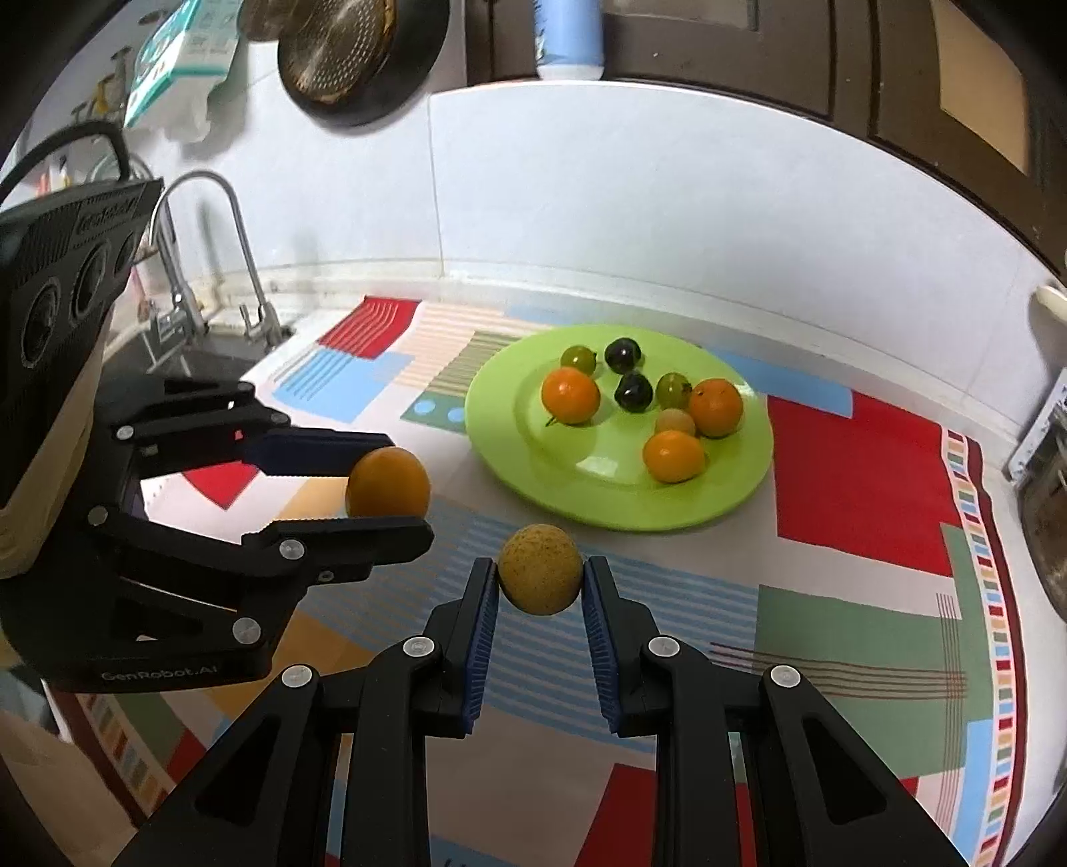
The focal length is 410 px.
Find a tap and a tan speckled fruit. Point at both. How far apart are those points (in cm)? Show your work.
Tap: pixel (268, 326), depth ≈ 41.0 cm
Tan speckled fruit: pixel (539, 564), depth ≈ 10.7 cm
Difference in the image plane ≈ 38.6 cm
Depth difference = 41.0 - 10.7 = 30.3 cm
Total distance = sqrt(difference in the image plane^2 + depth difference^2) = sqrt(38.6^2 + 30.3^2) = 49.1 cm
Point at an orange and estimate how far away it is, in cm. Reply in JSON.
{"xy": [387, 483], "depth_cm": 12.5}
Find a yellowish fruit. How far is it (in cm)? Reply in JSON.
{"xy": [672, 419], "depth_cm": 25.3}
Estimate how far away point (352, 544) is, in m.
0.105
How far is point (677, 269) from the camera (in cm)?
31.9
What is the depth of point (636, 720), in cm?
6.4
